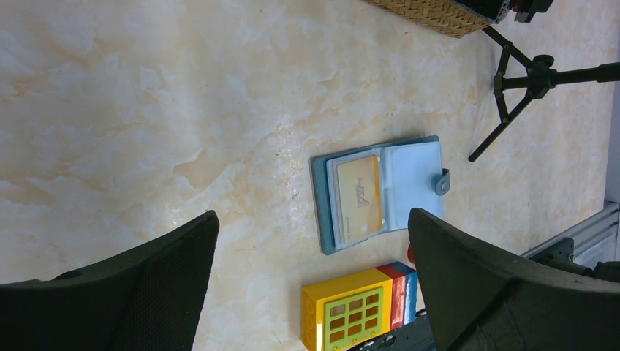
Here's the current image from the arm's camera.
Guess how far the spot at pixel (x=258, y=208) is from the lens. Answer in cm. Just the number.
29.3
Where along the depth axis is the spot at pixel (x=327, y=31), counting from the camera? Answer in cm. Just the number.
30.1
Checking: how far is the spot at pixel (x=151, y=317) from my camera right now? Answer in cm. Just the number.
8.6
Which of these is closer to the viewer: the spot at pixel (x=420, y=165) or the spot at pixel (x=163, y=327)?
spot at pixel (x=163, y=327)
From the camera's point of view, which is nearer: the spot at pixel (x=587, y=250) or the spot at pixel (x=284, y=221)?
spot at pixel (x=284, y=221)
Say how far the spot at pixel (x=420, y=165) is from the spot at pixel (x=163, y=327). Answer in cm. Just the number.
30.5
